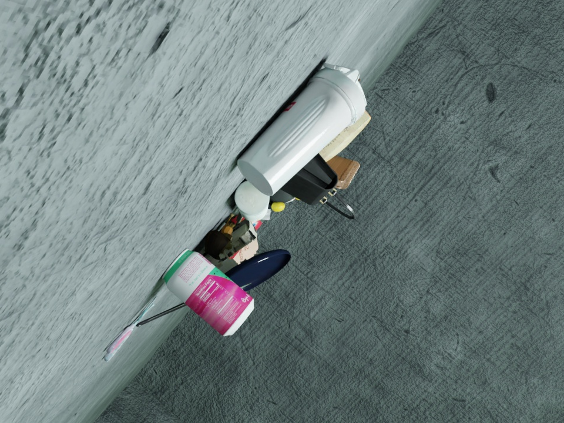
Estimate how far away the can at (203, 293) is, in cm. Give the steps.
Edges: (172, 262), (244, 322)
Physical size across the line of sight ≈ 17.3 cm
Size in the image = √((244 − 172)² + (322 − 262)²) = 94 px
Focal length ≈ 540 px
Depth = focal length × physical size ÷ size in the image = 540 × 17.3 ÷ 94 = 99.4 cm
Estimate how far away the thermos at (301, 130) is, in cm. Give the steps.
Edges: (358, 71), (253, 186)
Physical size across the line of sight ≈ 22.8 cm
Size in the image = √((358 − 253)² + (186 − 71)²) = 156 px
Depth = focal length × physical size ÷ size in the image = 540 × 22.8 ÷ 156 = 78.9 cm
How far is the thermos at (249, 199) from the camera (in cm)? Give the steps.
Edges: (249, 182), (249, 221)
Physical size across the line of sight ≈ 8.1 cm
Size in the image = 221 − 182 = 39 px
Depth = focal length × physical size ÷ size in the image = 540 × 8.1 ÷ 39 = 112.2 cm
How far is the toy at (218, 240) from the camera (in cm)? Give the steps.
Edges: (229, 215), (216, 259)
Physical size across the line of sight ≈ 9.7 cm
Size in the image = √((229 − 216)² + (259 − 215)²) = 46 px
Depth = focal length × physical size ÷ size in the image = 540 × 9.7 ÷ 46 = 113.9 cm
